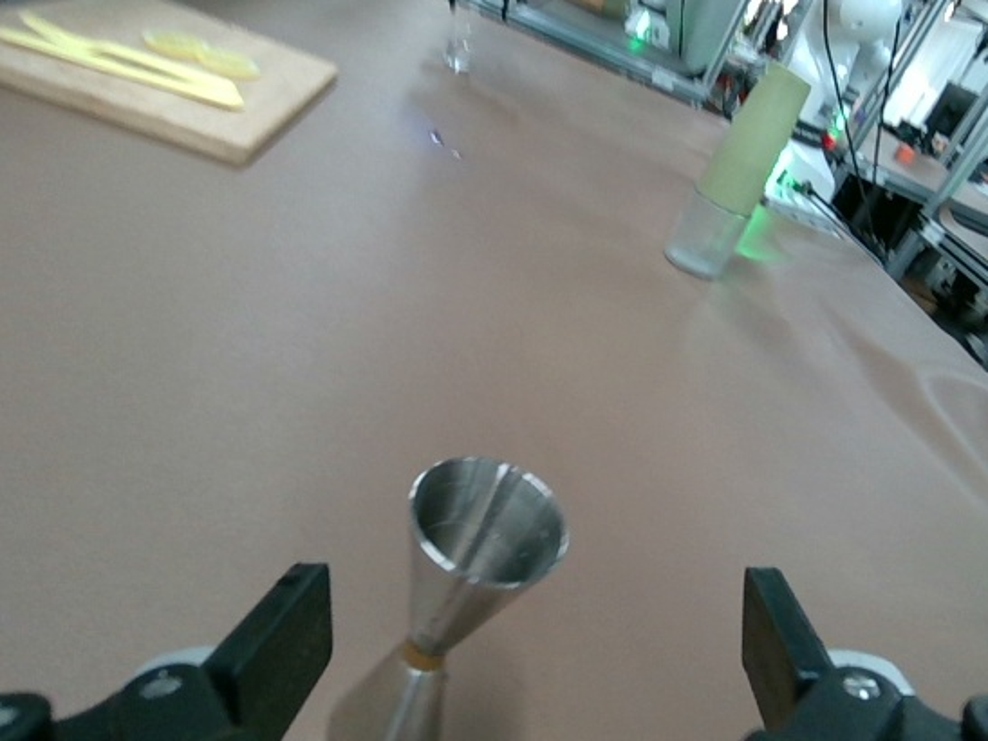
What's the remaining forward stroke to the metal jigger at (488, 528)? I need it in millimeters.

Close to 52mm.

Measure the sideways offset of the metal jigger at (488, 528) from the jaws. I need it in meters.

0.019m left, roughly.

